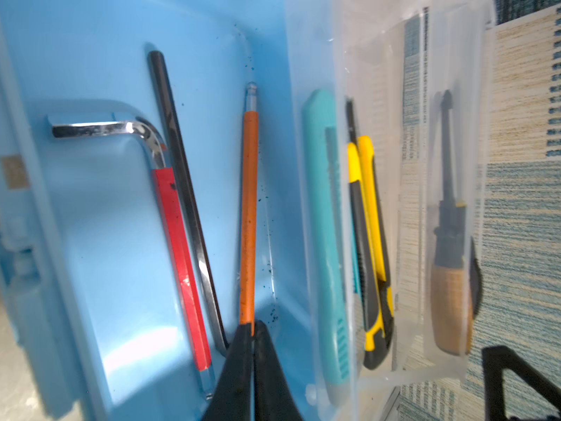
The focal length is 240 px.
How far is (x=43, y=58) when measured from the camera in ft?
0.291

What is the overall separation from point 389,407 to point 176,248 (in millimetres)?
612

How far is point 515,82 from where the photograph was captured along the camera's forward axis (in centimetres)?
42.9

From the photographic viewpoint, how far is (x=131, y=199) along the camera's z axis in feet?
0.401

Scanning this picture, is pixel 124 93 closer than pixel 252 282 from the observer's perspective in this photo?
Yes

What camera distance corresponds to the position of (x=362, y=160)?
0.141 meters

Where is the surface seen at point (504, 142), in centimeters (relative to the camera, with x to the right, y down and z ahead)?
(37.2, -10.8, 44.3)

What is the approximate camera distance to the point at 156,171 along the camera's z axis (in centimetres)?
12.5

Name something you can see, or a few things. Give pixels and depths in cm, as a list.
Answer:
- dark hex key (179, 164): 13.5 cm
- red-sleeved hex key (179, 255): 13.9 cm
- orange-sleeved hex key (248, 218): 18.1 cm

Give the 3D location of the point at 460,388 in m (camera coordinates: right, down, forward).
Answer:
(0.344, 0.321, 0.513)

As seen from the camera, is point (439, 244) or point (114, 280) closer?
point (114, 280)

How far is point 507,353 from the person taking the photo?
0.185 meters

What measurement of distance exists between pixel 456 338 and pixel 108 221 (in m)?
0.224

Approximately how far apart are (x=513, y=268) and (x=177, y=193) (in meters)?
0.555

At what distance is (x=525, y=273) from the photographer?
44.2cm

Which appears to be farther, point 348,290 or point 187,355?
point 187,355

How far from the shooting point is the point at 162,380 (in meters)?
0.144

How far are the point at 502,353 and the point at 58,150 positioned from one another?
29.4 cm
